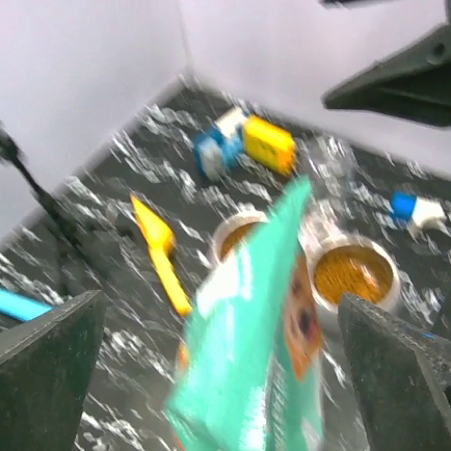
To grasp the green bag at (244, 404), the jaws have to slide right.
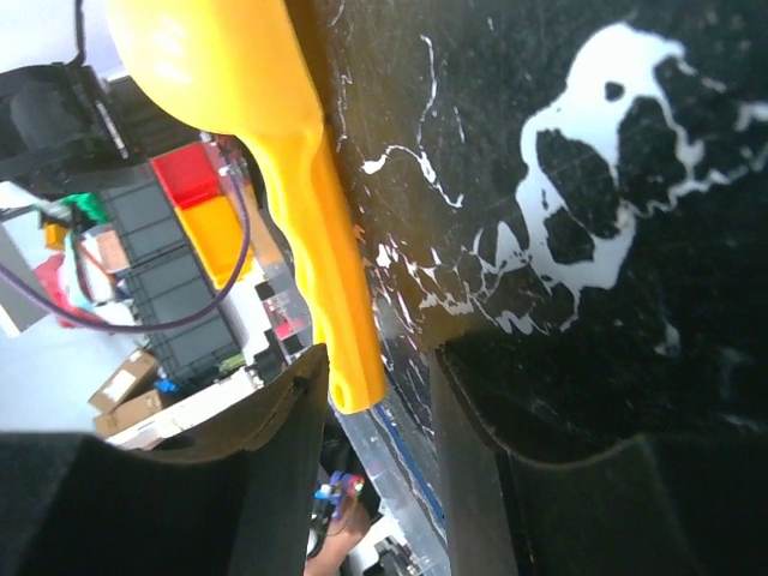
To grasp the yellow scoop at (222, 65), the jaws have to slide left.
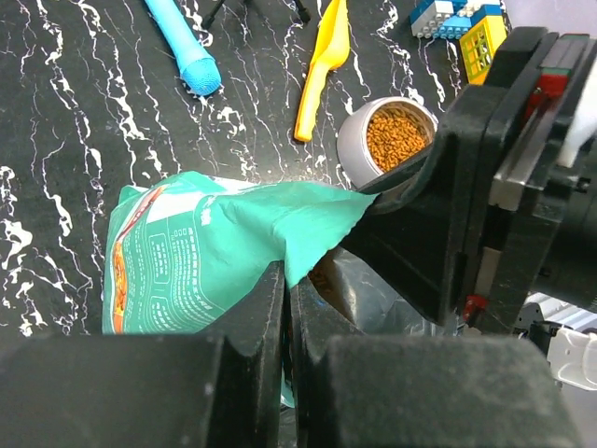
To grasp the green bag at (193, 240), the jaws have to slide left.
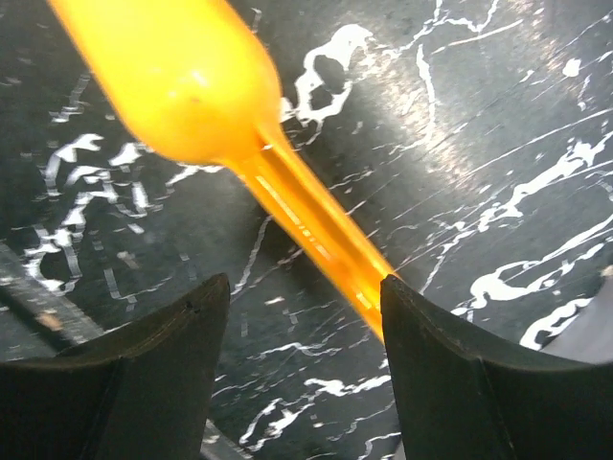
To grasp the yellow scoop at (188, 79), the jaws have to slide left.
